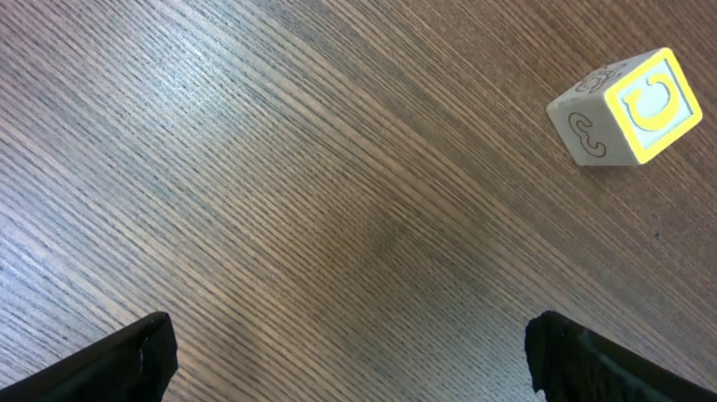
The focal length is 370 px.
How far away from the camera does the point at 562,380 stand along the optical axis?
3.31 inches

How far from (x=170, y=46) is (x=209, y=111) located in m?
0.026

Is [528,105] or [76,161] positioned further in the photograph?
[528,105]

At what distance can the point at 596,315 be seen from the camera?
16.5 centimetres

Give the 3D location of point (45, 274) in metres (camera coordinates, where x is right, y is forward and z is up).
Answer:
(-0.112, 0.132, -0.026)

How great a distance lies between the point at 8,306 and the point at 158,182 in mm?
68

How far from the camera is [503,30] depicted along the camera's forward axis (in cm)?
14.9

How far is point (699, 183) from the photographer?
16.7 cm

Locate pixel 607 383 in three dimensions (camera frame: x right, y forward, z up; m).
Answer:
(0.047, 0.069, -0.034)

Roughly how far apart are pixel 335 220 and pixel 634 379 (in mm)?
102

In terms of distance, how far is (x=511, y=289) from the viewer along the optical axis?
0.518 feet

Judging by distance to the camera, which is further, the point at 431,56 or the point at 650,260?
the point at 650,260

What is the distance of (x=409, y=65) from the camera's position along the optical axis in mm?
145

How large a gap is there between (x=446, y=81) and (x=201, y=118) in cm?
9.5

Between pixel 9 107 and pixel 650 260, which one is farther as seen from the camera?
pixel 650 260

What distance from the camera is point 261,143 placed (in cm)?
13.9

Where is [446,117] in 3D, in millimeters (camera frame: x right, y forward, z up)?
(35, 148, 34)

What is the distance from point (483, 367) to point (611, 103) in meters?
0.115

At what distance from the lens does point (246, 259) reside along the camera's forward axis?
141 mm

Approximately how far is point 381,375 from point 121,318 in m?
0.103

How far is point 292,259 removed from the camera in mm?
144
